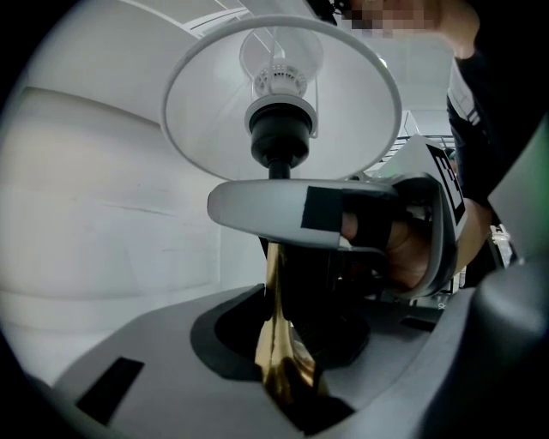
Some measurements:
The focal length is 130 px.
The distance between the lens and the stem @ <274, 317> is 9.2 cm.
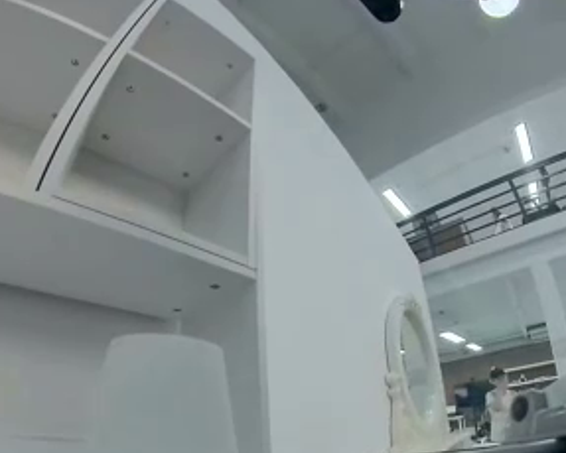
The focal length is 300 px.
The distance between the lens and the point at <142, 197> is 62.5 cm.
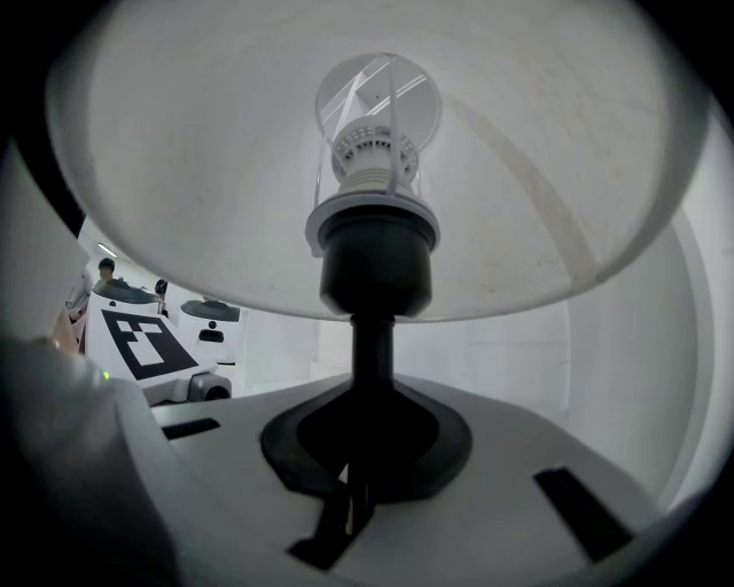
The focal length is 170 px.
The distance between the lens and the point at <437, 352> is 32.0 cm.
